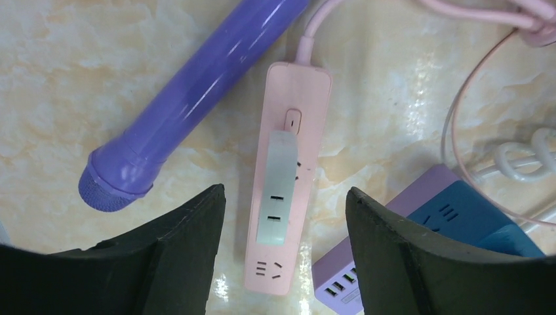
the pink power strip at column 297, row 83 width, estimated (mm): 43
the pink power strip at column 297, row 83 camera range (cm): 18.6
